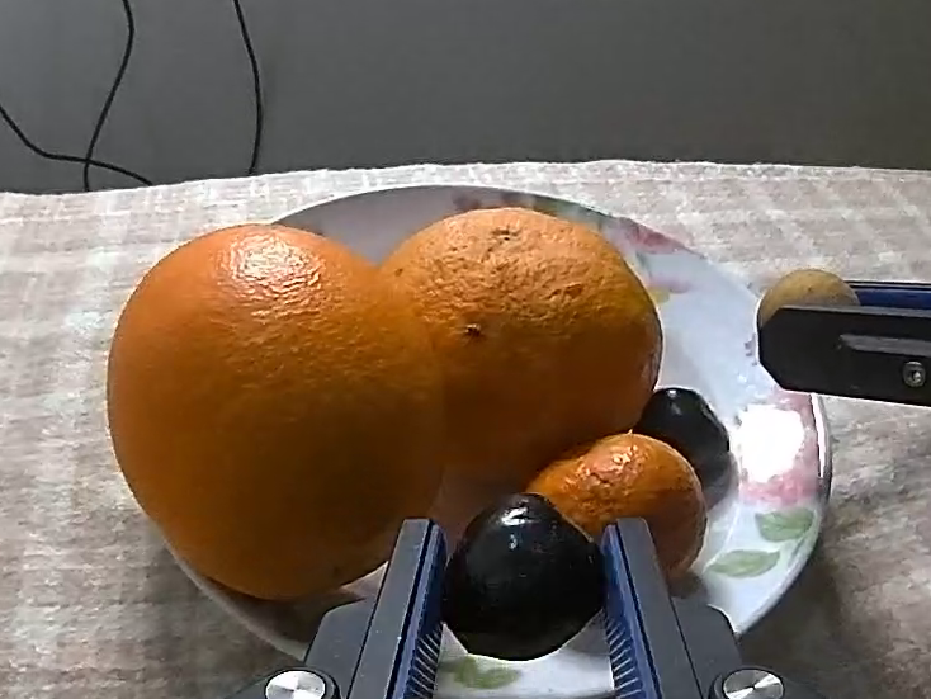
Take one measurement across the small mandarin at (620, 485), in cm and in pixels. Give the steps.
Actual size ≈ 3.1 cm
Edge pixels: (568, 457), (702, 530)
Size in pixels = √((702 - 568)² + (530 - 457)²) = 153 px
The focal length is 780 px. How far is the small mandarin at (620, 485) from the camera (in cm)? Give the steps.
Depth = focal length · actual size / size in pixels = 780 · 3.1 / 153 = 15.8 cm
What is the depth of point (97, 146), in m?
0.516
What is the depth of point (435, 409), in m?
0.137
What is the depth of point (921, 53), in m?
0.717
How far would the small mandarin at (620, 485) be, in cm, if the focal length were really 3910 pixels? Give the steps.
Depth = focal length · actual size / size in pixels = 3910 · 3.1 / 153 = 79.2 cm
